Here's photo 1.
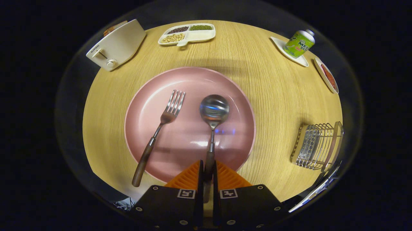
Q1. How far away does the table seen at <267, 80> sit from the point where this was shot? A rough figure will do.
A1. About 19 cm.

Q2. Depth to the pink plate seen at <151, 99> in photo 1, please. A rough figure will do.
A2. About 17 cm.

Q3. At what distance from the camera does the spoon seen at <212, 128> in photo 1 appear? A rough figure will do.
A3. About 16 cm.

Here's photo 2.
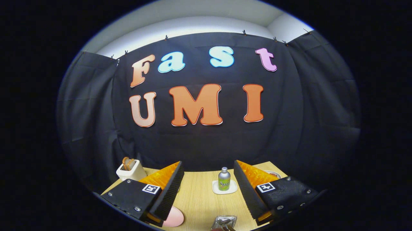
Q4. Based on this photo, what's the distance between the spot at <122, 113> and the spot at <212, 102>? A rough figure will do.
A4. About 88 cm.

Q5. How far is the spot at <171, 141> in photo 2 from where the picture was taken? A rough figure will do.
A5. About 77 cm.

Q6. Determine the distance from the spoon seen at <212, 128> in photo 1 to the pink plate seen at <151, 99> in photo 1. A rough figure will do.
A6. About 12 cm.

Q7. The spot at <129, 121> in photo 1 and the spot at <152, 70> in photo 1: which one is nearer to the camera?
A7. The spot at <129, 121> in photo 1.

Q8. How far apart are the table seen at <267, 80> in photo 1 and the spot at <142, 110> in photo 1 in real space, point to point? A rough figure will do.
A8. About 26 cm.

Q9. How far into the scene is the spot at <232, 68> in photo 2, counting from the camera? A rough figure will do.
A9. About 68 cm.

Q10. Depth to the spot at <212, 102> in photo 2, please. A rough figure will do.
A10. About 72 cm.

